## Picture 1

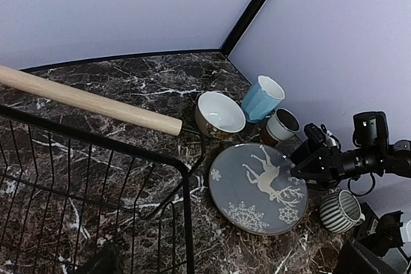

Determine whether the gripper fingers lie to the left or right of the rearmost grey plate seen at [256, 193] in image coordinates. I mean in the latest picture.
Left.

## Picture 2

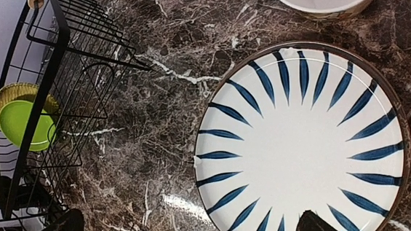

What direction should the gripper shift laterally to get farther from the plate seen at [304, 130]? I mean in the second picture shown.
Left.

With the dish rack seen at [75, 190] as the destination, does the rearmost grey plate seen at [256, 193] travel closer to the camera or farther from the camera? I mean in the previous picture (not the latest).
Closer.

